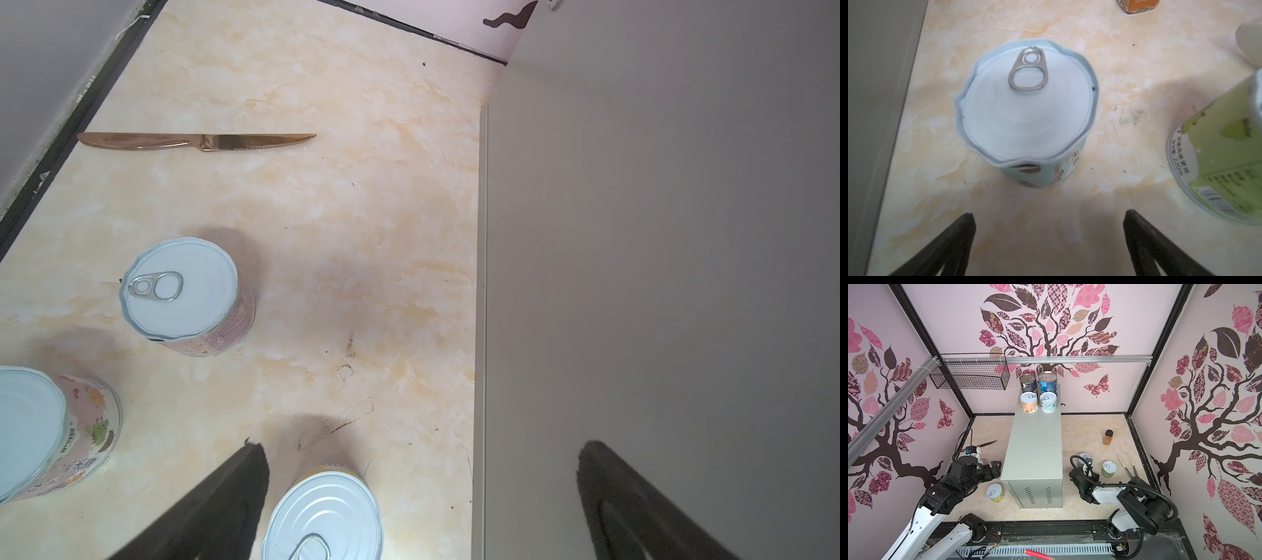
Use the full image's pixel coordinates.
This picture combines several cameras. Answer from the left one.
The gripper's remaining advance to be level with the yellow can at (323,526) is 6.0 centimetres.
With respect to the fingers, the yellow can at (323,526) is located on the left.
